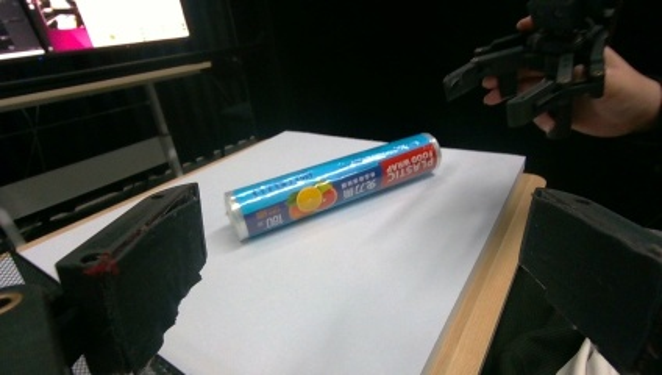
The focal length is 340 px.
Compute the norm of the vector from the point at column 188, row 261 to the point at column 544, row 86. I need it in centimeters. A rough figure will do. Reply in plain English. The point at column 188, row 261 and the point at column 544, row 86 are 30 centimeters apart.
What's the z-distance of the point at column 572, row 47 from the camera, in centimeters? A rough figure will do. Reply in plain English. The point at column 572, row 47 has a depth from the camera of 29 centimeters.
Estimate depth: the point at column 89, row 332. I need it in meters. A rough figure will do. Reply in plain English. In this image, the depth of the point at column 89, row 332 is roughly 0.06 meters.
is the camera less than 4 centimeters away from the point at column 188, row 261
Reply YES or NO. NO.
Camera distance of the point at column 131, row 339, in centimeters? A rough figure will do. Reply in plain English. The distance from the camera to the point at column 131, row 339 is 7 centimeters.
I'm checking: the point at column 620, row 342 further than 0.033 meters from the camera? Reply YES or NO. YES.
